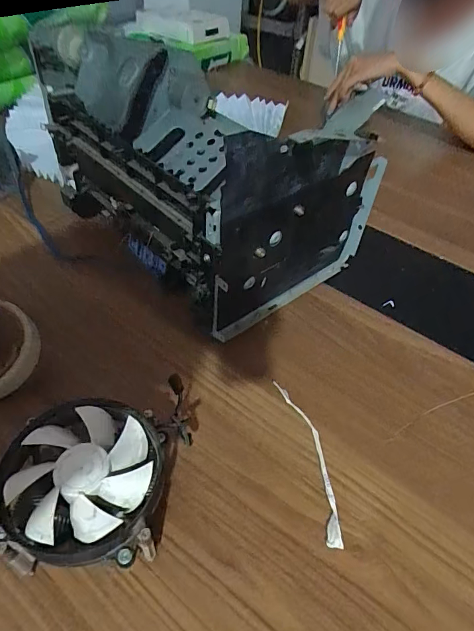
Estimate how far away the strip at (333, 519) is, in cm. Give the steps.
Endpoints: (286, 391), (338, 550)
Real size ≈ 13.3 cm
Apparent size = √((338 − 286)² + (550 − 391)²) = 167 px
Focal length ≈ 420 px
Depth = focal length × real size / apparent size = 420 × 13.3 / 167 = 33.4 cm
